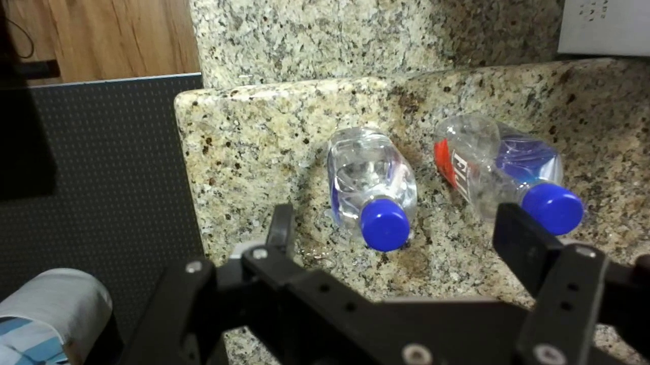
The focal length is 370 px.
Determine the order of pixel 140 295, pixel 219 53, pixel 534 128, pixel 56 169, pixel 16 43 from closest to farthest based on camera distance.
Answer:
1. pixel 534 128
2. pixel 219 53
3. pixel 16 43
4. pixel 56 169
5. pixel 140 295

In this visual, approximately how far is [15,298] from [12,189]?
41.0 cm

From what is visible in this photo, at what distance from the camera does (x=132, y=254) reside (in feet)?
4.994

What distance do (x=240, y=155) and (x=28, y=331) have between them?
1474 millimetres

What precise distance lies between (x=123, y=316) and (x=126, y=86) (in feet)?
3.245

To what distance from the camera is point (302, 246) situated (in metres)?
0.430

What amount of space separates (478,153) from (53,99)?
152.0 centimetres

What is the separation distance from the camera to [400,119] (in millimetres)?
384

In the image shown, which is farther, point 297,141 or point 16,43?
point 16,43

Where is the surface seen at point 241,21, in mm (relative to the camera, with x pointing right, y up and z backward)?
(-106, 202, -463)

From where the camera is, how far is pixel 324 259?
1.427 feet

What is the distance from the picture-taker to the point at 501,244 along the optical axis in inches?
6.13

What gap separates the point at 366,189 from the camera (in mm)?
259

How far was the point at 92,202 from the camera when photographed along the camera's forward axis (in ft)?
4.742

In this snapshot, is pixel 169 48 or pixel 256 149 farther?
pixel 169 48

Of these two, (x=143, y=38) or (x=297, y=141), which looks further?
(x=143, y=38)

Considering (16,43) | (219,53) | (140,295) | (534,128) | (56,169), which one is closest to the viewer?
(534,128)

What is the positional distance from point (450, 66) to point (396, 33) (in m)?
0.081

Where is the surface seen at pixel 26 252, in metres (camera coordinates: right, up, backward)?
(-1.227, -0.284, -1.518)

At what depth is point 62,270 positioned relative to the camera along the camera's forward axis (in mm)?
1513

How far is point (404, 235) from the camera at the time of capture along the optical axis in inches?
9.01

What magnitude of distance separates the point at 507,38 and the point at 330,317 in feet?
1.621

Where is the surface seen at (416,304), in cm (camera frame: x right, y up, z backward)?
(2.3, -3.1, -9.5)
